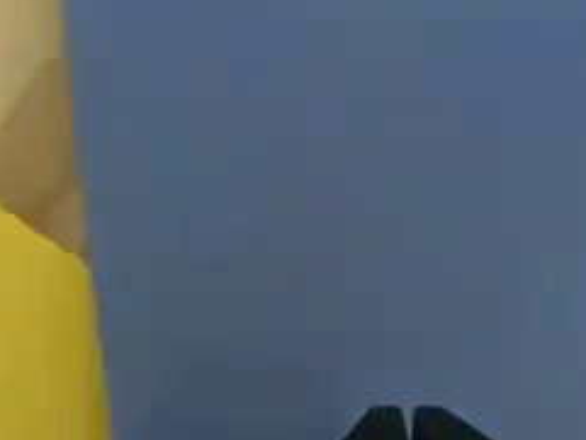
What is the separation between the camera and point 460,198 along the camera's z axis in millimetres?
134

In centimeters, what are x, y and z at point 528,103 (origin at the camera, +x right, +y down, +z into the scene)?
(4.1, -2.0, 13.9)

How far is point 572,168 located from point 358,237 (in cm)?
4.1

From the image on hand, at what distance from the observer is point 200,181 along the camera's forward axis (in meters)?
0.126

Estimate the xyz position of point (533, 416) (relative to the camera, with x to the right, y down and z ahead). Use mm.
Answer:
(40, 33, 128)

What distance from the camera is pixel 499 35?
0.461ft

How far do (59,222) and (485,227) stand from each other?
2.71 inches

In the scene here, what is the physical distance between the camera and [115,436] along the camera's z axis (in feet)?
0.380

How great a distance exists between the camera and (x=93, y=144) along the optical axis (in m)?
0.123

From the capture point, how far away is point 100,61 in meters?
0.126

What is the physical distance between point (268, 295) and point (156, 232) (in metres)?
0.020

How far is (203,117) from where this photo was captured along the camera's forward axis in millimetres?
128

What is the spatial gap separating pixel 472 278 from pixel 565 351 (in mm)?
21

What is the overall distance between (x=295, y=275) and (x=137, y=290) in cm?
2.5

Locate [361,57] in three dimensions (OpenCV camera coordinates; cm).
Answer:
(1.1, -2.7, 13.5)

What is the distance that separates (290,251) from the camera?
0.127 meters

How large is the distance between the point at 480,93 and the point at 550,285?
0.115 feet

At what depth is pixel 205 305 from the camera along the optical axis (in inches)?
4.81
